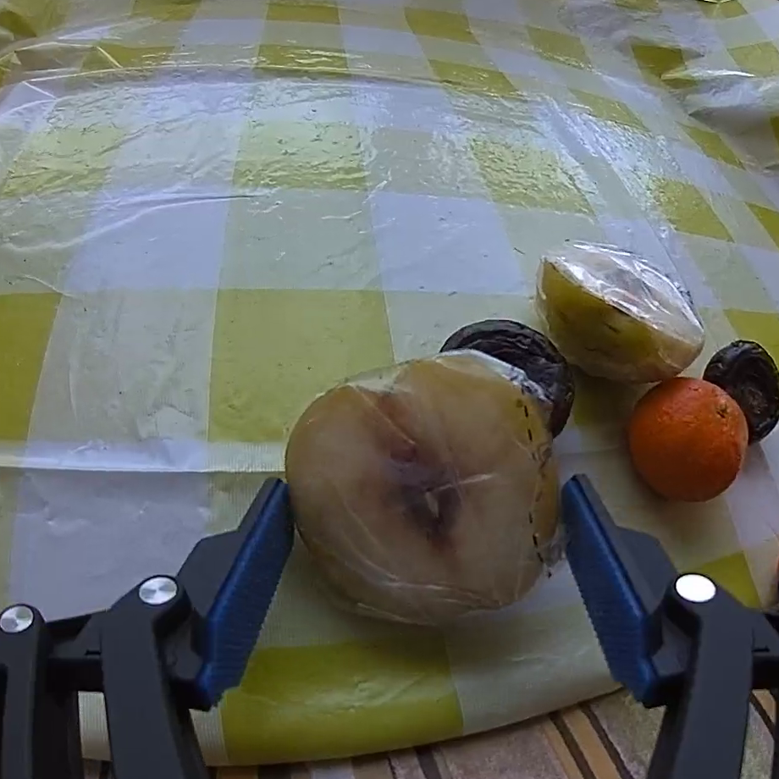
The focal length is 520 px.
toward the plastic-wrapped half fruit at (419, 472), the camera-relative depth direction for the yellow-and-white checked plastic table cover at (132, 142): closer
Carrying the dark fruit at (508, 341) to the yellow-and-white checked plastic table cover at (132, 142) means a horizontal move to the left in the frame.
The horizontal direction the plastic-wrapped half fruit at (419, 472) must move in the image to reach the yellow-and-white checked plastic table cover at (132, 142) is left.
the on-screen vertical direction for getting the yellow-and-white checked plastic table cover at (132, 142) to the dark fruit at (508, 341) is down
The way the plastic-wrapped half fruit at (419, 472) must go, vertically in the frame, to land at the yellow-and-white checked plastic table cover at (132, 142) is up.
